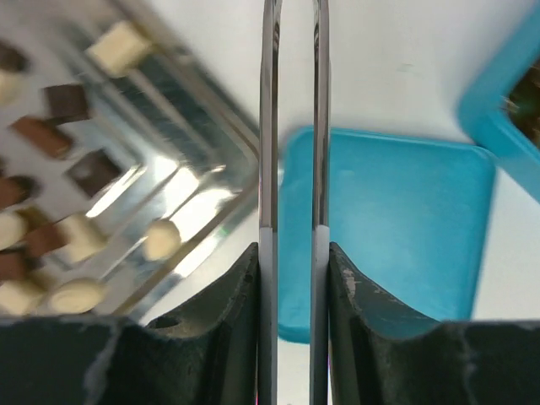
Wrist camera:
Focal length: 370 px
How far off is the spot at pixel (24, 188) from whoever took this picture?
29 cm.
i need the depth for the spot at pixel (497, 167)
31 cm.
does the spot at pixel (226, 305) sit further than 11 cm away from the lens
No.
How far into the scene is the spot at pixel (5, 83), counting from the camera?
28 cm.
What's the range from the camera to the spot at pixel (138, 122)?
29 cm.
How far does the spot at pixel (299, 338) lie from the point of view of this shot?
32 cm.
Say the depth of the spot at pixel (371, 83).
29 cm.
